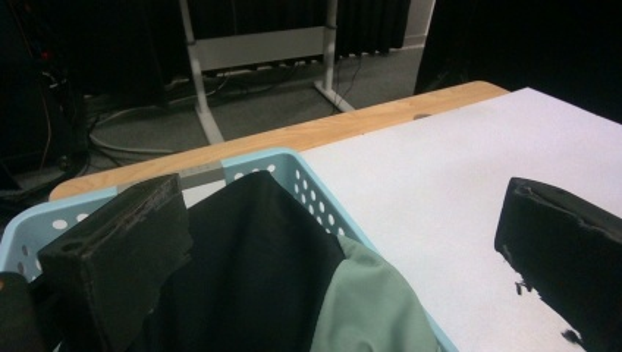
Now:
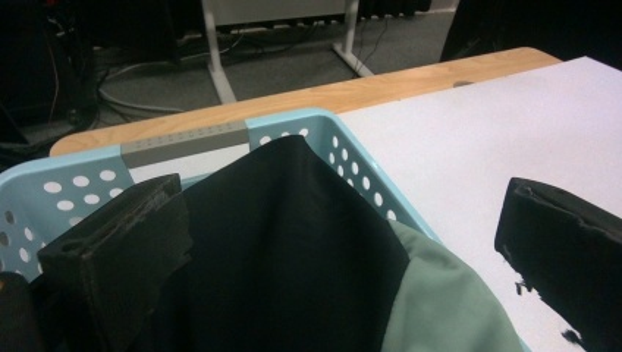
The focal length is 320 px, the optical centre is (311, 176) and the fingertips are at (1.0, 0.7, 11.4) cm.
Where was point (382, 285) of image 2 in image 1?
[319, 280]
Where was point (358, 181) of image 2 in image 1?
[316, 205]
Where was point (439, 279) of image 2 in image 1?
[363, 274]
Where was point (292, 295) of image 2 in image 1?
[253, 295]
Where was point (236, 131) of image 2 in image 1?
[213, 170]
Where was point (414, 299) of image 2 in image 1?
[343, 289]
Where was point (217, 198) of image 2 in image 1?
[197, 225]
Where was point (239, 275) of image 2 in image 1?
[214, 283]
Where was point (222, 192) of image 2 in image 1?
[200, 220]
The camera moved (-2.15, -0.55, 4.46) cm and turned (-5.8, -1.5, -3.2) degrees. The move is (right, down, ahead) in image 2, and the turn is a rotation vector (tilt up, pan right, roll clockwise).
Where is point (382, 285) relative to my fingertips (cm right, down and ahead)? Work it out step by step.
In image 1: (319, 280)
Lens distortion: small
With the camera's turn undone = (319, 280) rotated by (5.8, 1.5, 3.2) degrees = (322, 246)
Shift in x = 322 - 382 = -60 px
Pixels from centre = 322 - 311 = 11 px
Depth = (focal length · move right - pixels from centre · move ahead) / shift = (320 · (-2.15) - 11 · 4.46) / (-60) = (-688 - 49.06) / (-60) = -737.06 / (-60) = 12.3 cm
Right of the camera = (x - centre x) · depth / focal length = (382 - 311) · 12.3 / 320 = 2.7 cm
Down from the camera = (y - centre y) · depth / focal length = (285 - 176) · 12.3 / 320 = 4.2 cm
Offset = (right, down, depth) - fingertips = (2.7, 4.2, 12.3) - (1.0, 0.7, 11.4) = (1.7, 3.5, 0.9) cm
Between the fingers? no
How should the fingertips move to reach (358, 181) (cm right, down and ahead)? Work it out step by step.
In image 1: (316, 205)
Lens distortion: small
With the camera's turn undone = (316, 205) rotated by (5.8, 1.5, 3.2) degrees = (324, 173)
Shift in x = 324 - 358 = -34 px
Pixels from centre = 324 - 311 = 13 px
Depth = (focal length · move right - pixels from centre · move ahead) / shift = (320 · (-2.15) - 13 · 4.46) / (-34) = (-688 - 57.98) / (-34) = -745.98 / (-34) = 21.9 cm
Right of the camera = (x - centre x) · depth / focal length = (358 - 311) · 21.9 / 320 = 3.2 cm
Down from the camera = (y - centre y) · depth / focal length = (181 - 176) · 21.9 / 320 = 0.3 cm
Offset = (right, down, depth) - fingertips = (3.2, 0.3, 21.9) - (1.0, 0.7, 11.4) = (2.2, -0.4, 10.5) cm
Between the fingers? no
